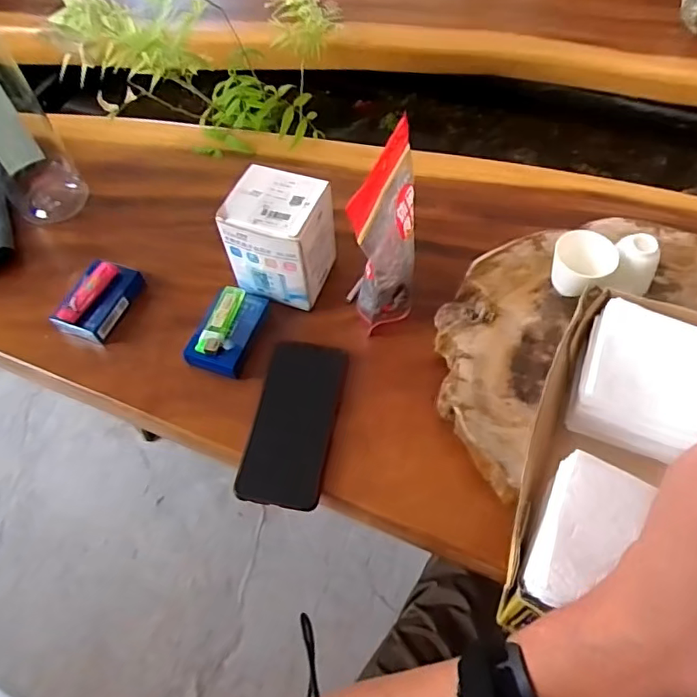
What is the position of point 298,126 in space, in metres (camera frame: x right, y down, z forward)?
(-0.067, -0.296, 0.725)

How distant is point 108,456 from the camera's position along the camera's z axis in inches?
51.49

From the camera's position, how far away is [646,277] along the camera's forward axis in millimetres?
506

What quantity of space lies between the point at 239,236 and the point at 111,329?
18.4 cm

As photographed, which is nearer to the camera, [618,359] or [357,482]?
[618,359]

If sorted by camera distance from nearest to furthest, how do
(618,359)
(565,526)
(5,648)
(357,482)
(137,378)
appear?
(565,526) → (618,359) → (357,482) → (137,378) → (5,648)

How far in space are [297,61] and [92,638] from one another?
3.760ft

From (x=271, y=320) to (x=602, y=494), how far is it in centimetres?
36.1

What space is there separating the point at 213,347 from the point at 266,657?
2.605 feet

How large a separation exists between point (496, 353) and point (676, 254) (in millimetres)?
224

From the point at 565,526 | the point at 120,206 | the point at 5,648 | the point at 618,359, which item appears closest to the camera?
the point at 565,526

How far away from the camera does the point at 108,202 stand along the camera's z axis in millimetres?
698

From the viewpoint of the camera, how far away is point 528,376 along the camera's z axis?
48.7 cm

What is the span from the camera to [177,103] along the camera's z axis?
72.4 cm

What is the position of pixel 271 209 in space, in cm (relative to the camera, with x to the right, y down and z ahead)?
(-7.3, -13.1, 51.4)

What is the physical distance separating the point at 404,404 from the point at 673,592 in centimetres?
31.7

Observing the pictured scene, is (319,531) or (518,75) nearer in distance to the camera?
(518,75)

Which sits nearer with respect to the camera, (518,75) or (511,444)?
(511,444)

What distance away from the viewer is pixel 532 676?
10.34 inches

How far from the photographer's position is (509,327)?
19.96 inches

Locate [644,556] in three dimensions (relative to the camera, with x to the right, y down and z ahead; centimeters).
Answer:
(13.5, 9.5, 24.8)

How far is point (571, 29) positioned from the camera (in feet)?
2.858

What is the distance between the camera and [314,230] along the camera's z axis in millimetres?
527
